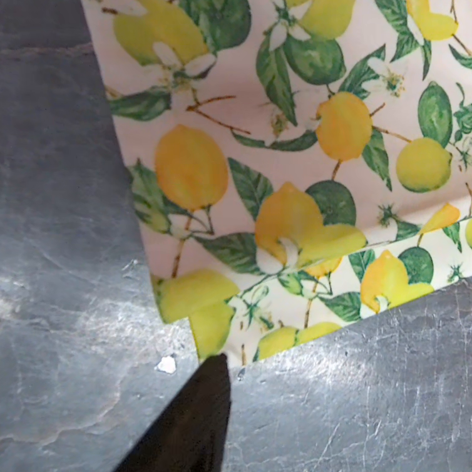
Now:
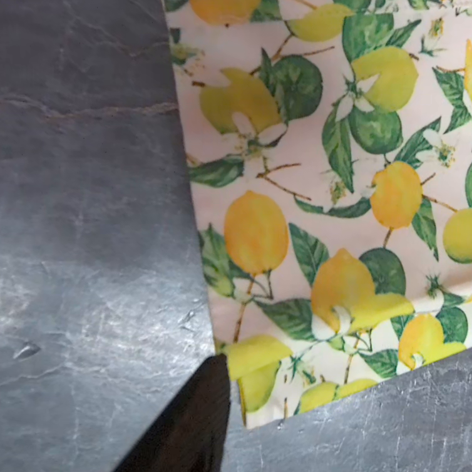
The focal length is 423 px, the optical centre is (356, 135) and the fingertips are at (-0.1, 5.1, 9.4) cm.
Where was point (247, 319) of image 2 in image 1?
[186, 255]
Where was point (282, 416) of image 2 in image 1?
[240, 364]
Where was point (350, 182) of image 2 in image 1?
[292, 115]
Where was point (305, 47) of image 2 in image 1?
out of view
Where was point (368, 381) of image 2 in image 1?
[330, 325]
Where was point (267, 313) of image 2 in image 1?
[208, 248]
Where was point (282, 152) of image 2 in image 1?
[213, 84]
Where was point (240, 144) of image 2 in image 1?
[164, 76]
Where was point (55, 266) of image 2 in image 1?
out of view
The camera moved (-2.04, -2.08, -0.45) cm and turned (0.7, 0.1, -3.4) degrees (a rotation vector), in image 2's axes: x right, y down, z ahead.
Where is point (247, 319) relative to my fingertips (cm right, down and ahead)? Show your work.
Same point in image 1: (186, 255)
Lens distortion: small
Corrected for the turn = (186, 255) rotated by (-0.7, -0.1, 3.4) degrees = (178, 250)
Parallax in x = 178 − 247 = -69 px
Pixels from centre = 178 − 356 = -178 px
Depth = (focal length × move right − pixels from centre × move ahead) ÷ parallax = (423 × (-2.04) − (-178) × (-0.45)) ÷ (-69) = (-862.92 − 80.1) ÷ (-69) = -943.02 ÷ (-69) = 13.7 cm
Right of the camera ≈ -3.5 cm
Down from the camera ≈ 5.6 cm
From the fingertips = (right, down, depth) − fingertips = (-3.5, 5.6, 13.7) − (-0.1, 5.1, 9.4) = (-3.4, 0.5, 4.3) cm
Between the fingers? no
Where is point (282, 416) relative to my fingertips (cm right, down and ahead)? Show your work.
Same point in image 1: (240, 364)
Lens distortion: small
Corrected for the turn = (240, 364) rotated by (-0.7, -0.1, 3.4) degrees = (225, 363)
Parallax in x = 225 − 282 = -57 px
Pixels from centre = 225 − 356 = -131 px
Depth = (focal length × move right − pixels from centre × move ahead) ÷ parallax = (423 × (-2.04) − (-131) × (-0.45)) ÷ (-57) = (-862.92 − 58.95) ÷ (-57) = -921.87 ÷ (-57) = 16.2 cm
Right of the camera ≈ -2.9 cm
Down from the camera ≈ 10.1 cm
From the fingertips = (right, down, depth) − fingertips = (-2.9, 10.1, 16.2) − (-0.1, 5.1, 9.4) = (-2.8, 5.0, 6.8) cm
Between the fingers? no
